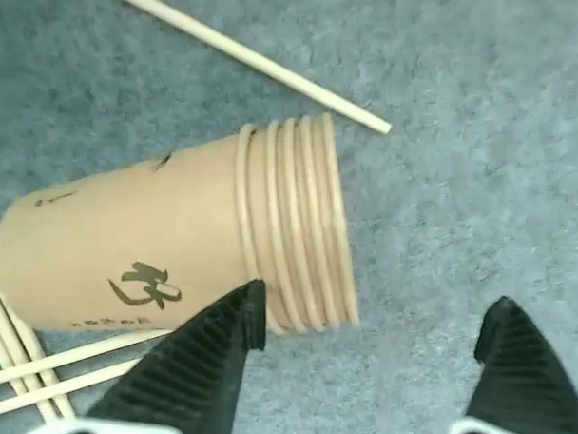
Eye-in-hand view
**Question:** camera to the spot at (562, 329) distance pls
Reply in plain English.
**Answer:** Somewhere near 21.0 cm.

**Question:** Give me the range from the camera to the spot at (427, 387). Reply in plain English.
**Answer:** I'd say 21.7 cm.

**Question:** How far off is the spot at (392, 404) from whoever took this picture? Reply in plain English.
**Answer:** Looks like 22.0 cm.

